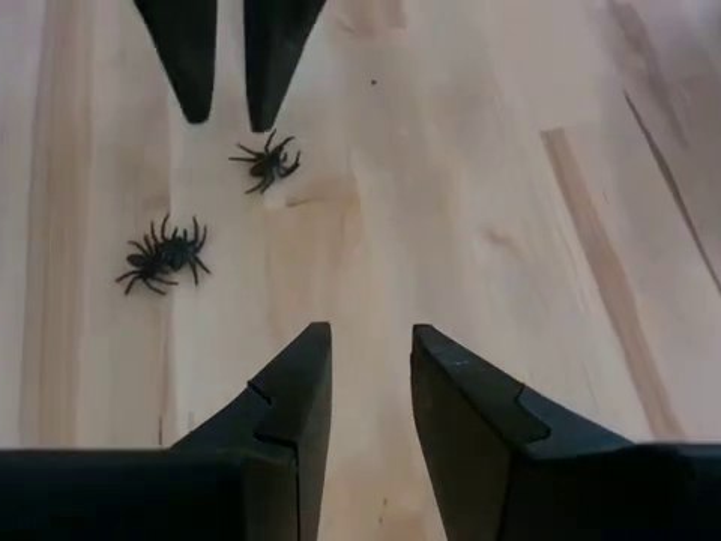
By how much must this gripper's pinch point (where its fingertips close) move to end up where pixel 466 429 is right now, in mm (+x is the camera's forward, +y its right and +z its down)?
(-35, 12, 5)

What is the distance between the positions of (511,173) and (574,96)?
5.2 centimetres

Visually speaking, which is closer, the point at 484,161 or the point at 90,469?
the point at 90,469

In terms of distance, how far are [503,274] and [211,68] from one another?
0.519 ft

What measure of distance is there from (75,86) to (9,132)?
44mm

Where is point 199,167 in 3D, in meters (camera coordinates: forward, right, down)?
(0.237, -0.080, -0.051)

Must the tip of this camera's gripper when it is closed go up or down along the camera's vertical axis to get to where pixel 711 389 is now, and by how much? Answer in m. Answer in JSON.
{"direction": "down", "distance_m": 0.025}

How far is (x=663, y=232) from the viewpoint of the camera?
0.207 m

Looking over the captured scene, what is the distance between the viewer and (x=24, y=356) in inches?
8.23

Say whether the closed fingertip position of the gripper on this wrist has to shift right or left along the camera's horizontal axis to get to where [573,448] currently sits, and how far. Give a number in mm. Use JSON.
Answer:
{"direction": "right", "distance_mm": 21}

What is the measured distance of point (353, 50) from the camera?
25.6 centimetres

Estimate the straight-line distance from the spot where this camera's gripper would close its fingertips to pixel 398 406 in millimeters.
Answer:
88

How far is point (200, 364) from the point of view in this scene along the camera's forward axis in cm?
20.2

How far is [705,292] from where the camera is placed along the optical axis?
0.646 feet

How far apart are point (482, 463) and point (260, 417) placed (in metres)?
0.032

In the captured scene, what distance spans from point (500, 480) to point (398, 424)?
0.417 feet

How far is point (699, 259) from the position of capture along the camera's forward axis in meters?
0.202

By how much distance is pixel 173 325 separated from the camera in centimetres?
20.9

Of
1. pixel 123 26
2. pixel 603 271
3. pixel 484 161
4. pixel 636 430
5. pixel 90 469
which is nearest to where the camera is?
pixel 90 469

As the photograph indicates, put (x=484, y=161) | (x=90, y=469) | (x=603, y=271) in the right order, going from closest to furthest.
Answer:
1. (x=90, y=469)
2. (x=603, y=271)
3. (x=484, y=161)

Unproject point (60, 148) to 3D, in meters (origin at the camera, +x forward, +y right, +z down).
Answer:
(0.249, -0.159, -0.065)

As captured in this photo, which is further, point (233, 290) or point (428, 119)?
point (428, 119)

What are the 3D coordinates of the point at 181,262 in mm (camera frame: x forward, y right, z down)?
(218, -82, -4)

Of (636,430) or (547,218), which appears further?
(547,218)

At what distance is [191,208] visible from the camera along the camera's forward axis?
0.229 m

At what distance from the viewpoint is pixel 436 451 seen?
88 mm

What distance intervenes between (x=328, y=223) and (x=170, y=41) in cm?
10.0
